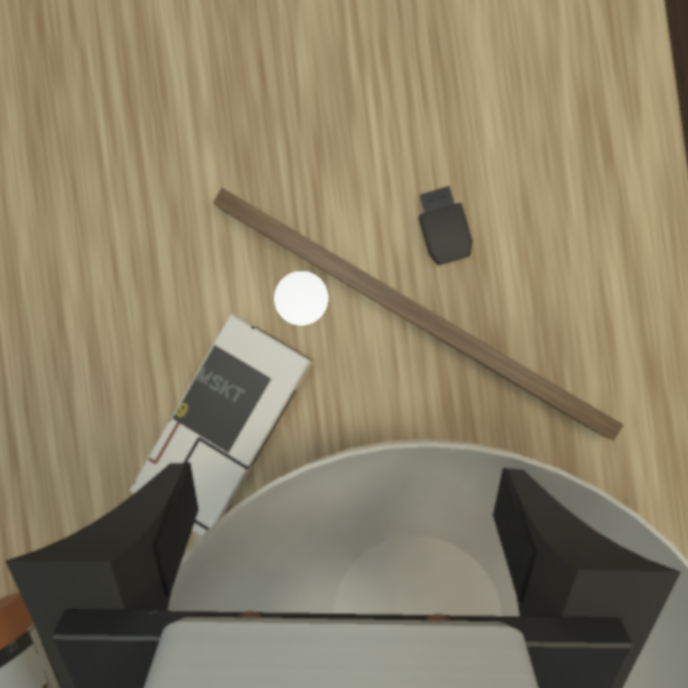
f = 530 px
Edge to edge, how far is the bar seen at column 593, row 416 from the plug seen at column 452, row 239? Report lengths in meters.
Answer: 0.02
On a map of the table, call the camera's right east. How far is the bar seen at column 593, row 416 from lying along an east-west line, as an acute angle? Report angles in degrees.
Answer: 31
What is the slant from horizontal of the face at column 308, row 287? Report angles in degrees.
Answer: 0
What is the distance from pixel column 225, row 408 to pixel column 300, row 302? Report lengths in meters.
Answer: 0.06
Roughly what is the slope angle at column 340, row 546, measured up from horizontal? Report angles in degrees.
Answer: 40
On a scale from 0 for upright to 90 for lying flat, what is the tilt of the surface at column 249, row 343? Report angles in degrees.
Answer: 90
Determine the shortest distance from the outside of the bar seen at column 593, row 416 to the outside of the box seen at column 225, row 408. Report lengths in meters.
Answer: 0.04
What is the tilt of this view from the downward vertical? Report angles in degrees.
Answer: 5
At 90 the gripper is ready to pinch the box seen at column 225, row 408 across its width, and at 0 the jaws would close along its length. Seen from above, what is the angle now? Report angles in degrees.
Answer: 61
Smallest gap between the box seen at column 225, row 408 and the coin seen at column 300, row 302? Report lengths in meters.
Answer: 0.01
